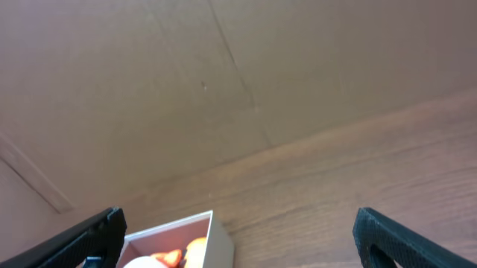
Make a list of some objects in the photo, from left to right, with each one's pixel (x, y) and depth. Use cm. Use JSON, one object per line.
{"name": "white box", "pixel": [177, 234], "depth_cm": 44.5}
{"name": "yellow object", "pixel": [194, 254], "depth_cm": 37.6}

